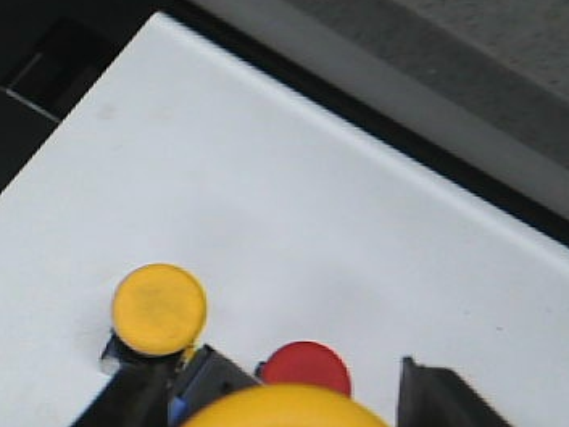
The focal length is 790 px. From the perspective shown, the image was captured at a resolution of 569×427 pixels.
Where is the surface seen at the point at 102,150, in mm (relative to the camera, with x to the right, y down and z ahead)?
(-96, -33, 419)

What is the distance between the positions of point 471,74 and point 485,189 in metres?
0.09

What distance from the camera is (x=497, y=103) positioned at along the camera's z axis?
394 mm

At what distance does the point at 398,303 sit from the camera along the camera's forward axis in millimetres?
417

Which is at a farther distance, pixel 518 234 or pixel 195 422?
pixel 518 234

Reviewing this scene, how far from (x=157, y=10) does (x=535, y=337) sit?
28.8 cm

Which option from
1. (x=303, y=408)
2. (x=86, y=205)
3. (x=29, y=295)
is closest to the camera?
(x=303, y=408)

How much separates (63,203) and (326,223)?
13.8cm

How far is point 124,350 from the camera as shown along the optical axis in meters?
0.34

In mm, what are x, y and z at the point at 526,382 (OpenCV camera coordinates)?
(126, 88, 412)

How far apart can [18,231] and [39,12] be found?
0.21 m

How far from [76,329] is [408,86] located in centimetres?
21.2

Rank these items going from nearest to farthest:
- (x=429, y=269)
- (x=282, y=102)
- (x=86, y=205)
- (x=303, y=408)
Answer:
(x=303, y=408) → (x=86, y=205) → (x=429, y=269) → (x=282, y=102)

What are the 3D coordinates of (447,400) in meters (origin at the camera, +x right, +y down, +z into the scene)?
(0.022, 0.026, 0.108)

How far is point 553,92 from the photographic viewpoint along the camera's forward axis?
374 mm

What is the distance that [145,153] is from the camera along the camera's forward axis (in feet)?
1.39

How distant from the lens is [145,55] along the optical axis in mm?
450

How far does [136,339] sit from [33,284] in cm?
9.9

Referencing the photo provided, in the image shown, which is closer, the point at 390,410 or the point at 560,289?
the point at 390,410

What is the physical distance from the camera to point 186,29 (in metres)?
0.46

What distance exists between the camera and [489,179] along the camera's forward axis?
46.1 centimetres

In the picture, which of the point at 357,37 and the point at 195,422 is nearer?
the point at 195,422

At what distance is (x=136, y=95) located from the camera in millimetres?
438
